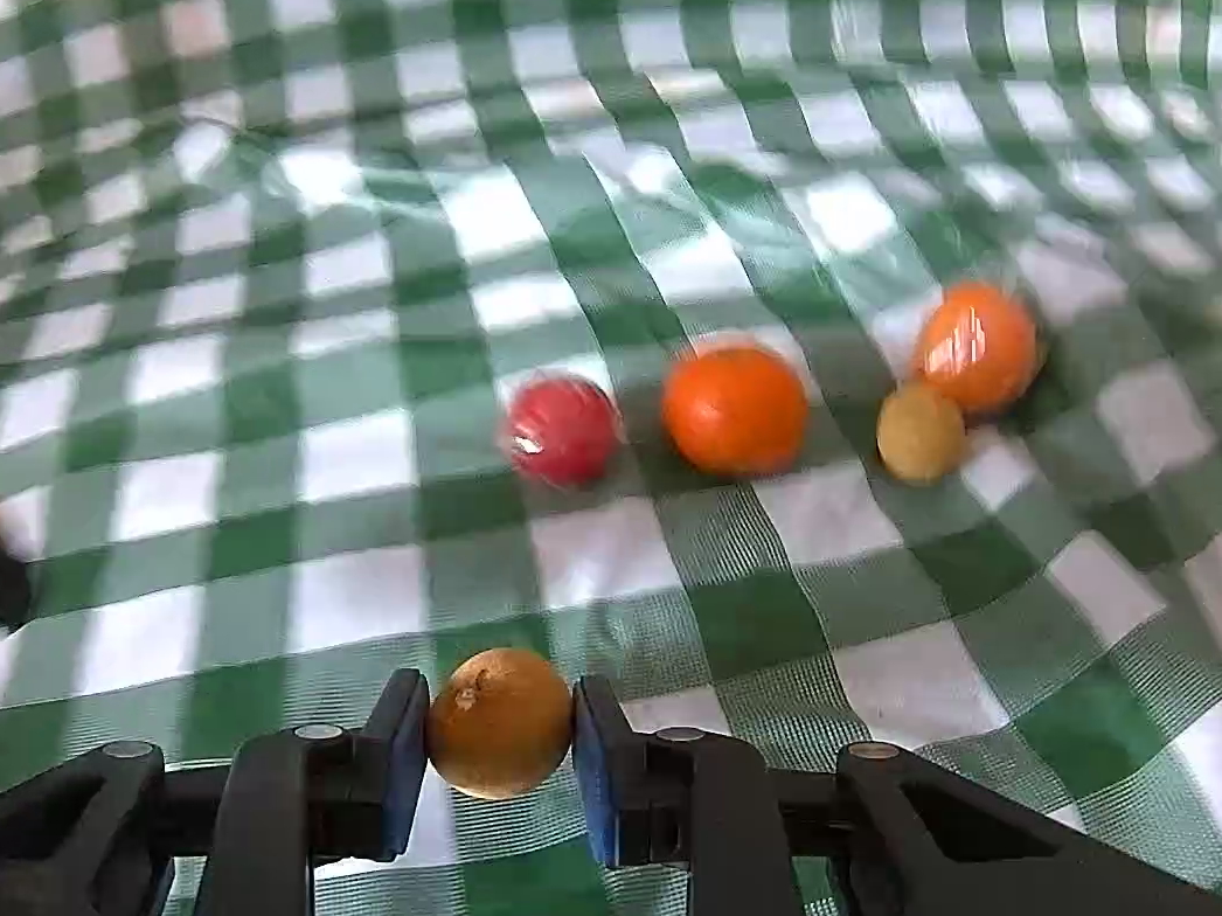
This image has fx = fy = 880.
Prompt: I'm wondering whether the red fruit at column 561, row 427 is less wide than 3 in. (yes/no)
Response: yes

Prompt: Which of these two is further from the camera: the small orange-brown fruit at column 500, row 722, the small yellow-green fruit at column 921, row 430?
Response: small yellow-green fruit

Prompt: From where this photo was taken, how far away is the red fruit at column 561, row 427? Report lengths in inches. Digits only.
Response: 8.7

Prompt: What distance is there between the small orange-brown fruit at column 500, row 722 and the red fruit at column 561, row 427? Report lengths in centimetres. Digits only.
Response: 11.1

